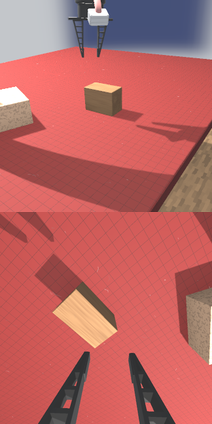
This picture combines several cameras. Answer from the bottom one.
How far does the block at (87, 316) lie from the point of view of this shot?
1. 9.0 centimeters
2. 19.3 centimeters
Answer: 2.
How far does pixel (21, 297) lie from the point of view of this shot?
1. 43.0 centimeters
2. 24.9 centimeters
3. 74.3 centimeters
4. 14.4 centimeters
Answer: 2.
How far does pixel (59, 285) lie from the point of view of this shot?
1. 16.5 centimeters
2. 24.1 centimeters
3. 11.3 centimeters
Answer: 2.
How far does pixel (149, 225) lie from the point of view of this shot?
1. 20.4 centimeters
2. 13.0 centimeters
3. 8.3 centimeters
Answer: 1.
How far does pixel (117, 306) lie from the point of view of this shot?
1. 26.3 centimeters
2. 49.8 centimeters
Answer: 1.
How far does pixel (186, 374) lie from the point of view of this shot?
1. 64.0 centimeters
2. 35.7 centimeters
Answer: 2.
